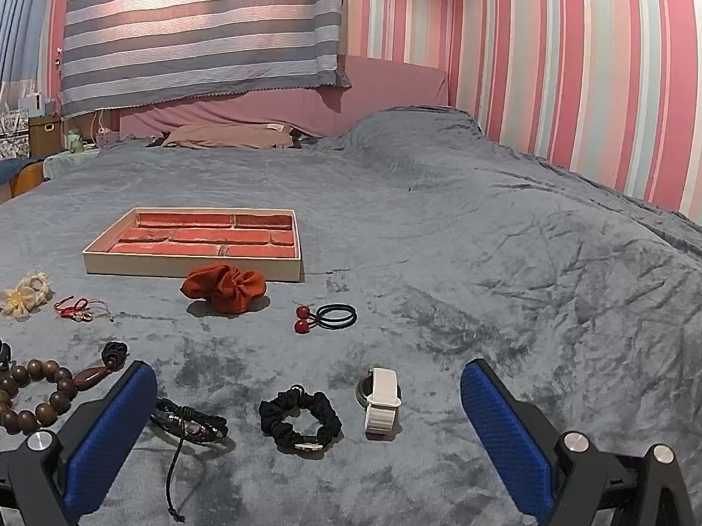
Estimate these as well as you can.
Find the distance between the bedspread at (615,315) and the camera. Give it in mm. 357
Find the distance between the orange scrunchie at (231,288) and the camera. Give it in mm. 417
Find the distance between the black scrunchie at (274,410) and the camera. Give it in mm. 284
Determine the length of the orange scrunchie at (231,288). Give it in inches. 3.6
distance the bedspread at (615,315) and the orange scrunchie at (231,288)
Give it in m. 0.502
